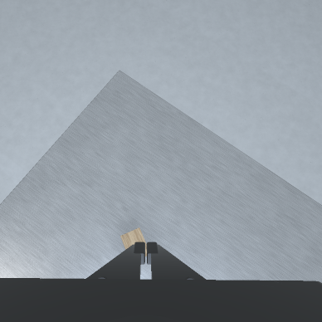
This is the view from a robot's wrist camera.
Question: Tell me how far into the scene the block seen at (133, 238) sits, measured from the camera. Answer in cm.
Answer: Looks like 40.2 cm.

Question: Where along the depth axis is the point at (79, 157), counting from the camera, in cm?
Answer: Its depth is about 49.0 cm.

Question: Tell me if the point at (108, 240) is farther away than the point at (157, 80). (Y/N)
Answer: N

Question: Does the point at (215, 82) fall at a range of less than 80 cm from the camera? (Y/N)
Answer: N

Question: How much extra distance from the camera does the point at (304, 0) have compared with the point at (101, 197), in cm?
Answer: Looks like 150.0 cm.

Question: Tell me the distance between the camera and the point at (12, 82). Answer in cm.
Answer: Its depth is about 150.0 cm.

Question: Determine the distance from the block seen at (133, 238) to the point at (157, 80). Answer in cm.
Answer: Roughly 140.2 cm in a straight line.

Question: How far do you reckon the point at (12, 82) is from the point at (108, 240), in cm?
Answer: Around 152.5 cm.

